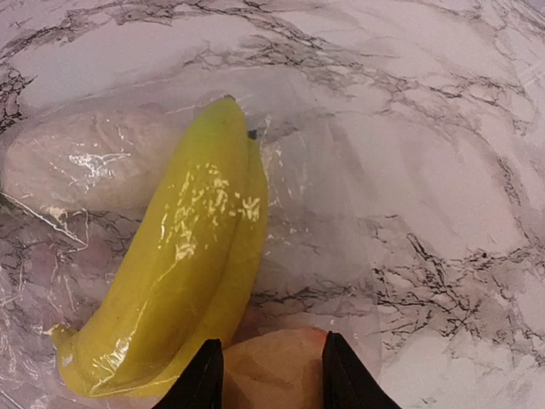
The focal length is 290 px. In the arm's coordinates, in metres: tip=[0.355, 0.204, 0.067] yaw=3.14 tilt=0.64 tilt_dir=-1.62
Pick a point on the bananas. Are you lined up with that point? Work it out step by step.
Bananas: at (179, 273)
Where the gripper would land, going straight down: (272, 349)
Offset right in the picture ≈ -0.030 m
Offset up in the picture ≈ 0.028 m
Picture right, in the arm's axes = (cos(yaw), sin(yaw)) = (cos(3.14), sin(3.14)) = (-1.000, 0.002)
Picture up, in the arm's axes = (-sin(yaw), cos(yaw)) = (-0.002, -1.000)
Move = offset right × picture right + offset up × picture up = -0.030 × (-1.000, 0.002) + 0.028 × (-0.002, -1.000) = (0.030, -0.028) m
Target = tip + move = (0.355, 0.204) + (0.030, -0.028) = (0.385, 0.176) m
Distance to move = √(0.030² + (-0.028)²) = 0.041 m
Lined up (within 0.02 m)? 0.041 ≥ 0.02, so no
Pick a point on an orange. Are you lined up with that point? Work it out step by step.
Orange: at (277, 371)
Where the gripper would land, going straight down: (272, 349)
Offset right in the picture ≈ 0.001 m
Offset up in the picture ≈ -0.006 m
Picture right, in the arm's axes = (cos(yaw), sin(yaw)) = (cos(3.14), sin(3.14)) = (-1.000, 0.002)
Picture up, in the arm's axes = (-sin(yaw), cos(yaw)) = (-0.002, -1.000)
Move = offset right × picture right + offset up × picture up = 0.001 × (-1.000, 0.002) + (-0.006) × (-0.002, -1.000) = (-0.001, 0.006) m
Target = tip + move = (0.355, 0.204) + (-0.001, 0.006) = (0.354, 0.210) m
Distance to move = √((-0.001)² + 0.006²) = 0.006 m
Lined up (within 0.02 m)? 0.006 < 0.02, so yes
